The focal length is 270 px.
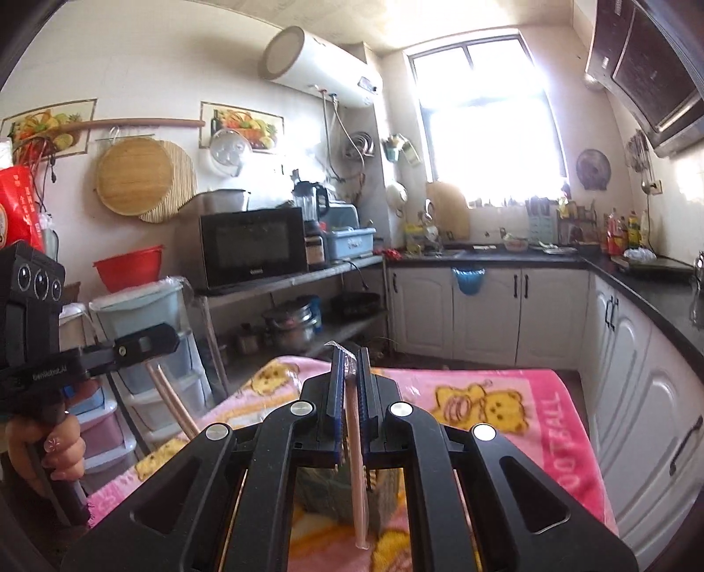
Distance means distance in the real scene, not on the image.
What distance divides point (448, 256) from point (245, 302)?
1.208 metres

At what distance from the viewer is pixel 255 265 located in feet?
3.055

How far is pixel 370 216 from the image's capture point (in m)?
2.002

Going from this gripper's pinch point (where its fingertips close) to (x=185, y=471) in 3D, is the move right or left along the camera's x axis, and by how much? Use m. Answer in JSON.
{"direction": "left", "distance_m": 0.043}

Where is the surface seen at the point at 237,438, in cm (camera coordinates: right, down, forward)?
(-3.5, 4.6, 6.9)

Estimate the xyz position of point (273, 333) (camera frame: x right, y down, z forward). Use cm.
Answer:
(-34.2, 19.8, 117.1)

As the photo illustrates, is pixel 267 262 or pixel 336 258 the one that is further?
pixel 336 258

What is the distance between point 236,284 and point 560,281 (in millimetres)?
1524

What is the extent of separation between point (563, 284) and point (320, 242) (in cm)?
128.9

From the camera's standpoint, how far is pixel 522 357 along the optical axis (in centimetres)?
131.4

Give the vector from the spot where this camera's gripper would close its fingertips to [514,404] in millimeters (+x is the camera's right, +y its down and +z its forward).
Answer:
(341, 202, 319)

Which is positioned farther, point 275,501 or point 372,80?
point 372,80

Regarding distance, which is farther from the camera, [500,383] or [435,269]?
[435,269]

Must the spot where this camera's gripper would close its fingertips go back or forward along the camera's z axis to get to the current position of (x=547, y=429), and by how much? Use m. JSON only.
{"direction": "forward", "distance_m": 0.216}

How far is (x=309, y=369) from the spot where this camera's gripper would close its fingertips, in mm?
652

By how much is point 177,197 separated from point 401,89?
2.049m

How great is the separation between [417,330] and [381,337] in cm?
24.7

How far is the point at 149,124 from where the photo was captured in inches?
32.04

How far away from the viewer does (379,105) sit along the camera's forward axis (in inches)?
72.08

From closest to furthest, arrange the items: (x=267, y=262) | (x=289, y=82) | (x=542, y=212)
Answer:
(x=267, y=262) < (x=289, y=82) < (x=542, y=212)

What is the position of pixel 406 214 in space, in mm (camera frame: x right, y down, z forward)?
(469, -612, 2133)

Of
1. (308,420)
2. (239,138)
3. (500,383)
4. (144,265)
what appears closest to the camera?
(308,420)

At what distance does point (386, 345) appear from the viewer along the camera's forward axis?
177.7cm

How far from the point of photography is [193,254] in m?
0.880

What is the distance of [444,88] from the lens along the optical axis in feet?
5.841

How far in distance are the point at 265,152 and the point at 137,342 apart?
1.568 m

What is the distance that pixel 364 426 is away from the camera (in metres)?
0.073
